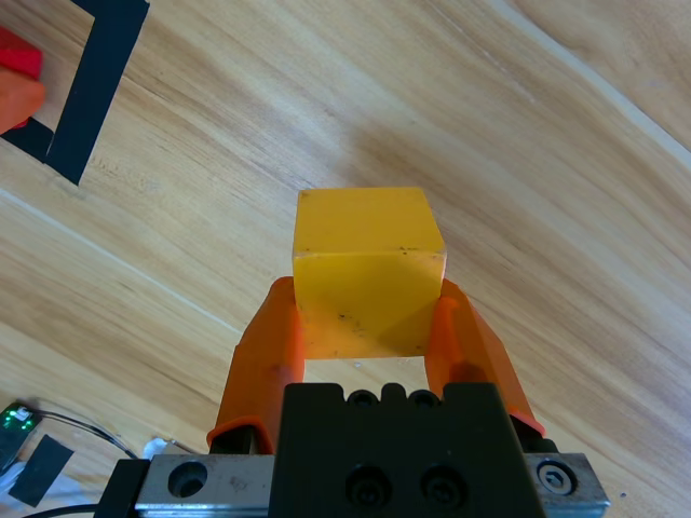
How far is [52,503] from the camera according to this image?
13.70 inches

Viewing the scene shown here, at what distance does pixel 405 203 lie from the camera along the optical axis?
0.436ft

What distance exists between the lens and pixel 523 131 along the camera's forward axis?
19.8 centimetres

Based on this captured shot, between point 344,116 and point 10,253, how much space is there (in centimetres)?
21.6

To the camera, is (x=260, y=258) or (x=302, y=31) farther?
(x=260, y=258)

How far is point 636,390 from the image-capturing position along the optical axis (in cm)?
25.4

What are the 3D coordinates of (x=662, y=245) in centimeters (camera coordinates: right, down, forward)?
(16.3, -1.2, 21.5)

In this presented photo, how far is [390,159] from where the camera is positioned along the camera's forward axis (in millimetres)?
208

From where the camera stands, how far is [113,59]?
20.0cm

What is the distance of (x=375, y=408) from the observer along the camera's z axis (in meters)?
0.076

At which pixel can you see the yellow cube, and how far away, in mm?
(367, 281), 121 mm

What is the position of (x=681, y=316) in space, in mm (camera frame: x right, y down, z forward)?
(186, 27, 231)

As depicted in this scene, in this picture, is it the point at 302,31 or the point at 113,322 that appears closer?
the point at 302,31

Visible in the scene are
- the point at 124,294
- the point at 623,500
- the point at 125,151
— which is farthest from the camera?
the point at 623,500

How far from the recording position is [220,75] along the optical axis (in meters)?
0.199

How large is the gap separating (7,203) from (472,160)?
25.6 centimetres

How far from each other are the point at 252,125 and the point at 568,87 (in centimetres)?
14.8

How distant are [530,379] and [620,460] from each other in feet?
0.310
